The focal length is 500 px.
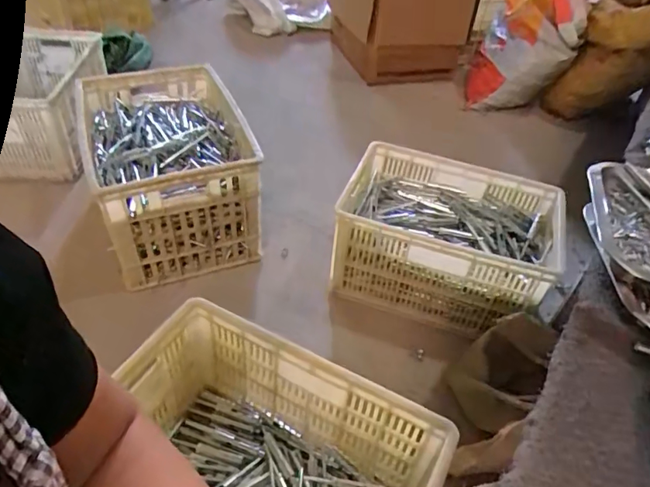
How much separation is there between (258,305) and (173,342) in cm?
43.1

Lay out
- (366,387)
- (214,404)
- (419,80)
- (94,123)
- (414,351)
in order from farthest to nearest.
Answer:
(419,80) → (94,123) → (414,351) → (214,404) → (366,387)

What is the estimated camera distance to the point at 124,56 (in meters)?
1.674

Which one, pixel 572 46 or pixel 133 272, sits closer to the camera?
pixel 133 272

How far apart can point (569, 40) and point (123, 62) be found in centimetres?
146.4

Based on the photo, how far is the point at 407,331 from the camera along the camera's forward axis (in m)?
1.104

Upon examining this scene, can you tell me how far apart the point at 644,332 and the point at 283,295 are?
0.853m

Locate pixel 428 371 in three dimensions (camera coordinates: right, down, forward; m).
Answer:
(0.218, 0.271, 1.065)

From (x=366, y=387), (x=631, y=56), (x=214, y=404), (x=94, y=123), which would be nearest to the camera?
(x=366, y=387)

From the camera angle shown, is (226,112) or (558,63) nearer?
(226,112)

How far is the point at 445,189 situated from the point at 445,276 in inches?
10.23

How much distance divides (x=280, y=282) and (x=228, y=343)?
36.9 cm

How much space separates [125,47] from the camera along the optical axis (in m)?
1.667

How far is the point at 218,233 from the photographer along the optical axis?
1129 mm

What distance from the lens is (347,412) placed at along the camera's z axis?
0.804m

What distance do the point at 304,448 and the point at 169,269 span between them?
0.504 m

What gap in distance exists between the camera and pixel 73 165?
1309 mm

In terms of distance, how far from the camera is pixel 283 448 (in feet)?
2.839

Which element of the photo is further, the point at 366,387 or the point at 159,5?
the point at 159,5

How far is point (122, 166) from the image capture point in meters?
1.082

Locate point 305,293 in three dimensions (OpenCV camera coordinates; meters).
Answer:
(-0.046, 0.117, 1.182)

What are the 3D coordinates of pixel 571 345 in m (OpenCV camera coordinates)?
(0.210, 0.087, 0.429)

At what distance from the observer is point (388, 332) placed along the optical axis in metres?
1.113
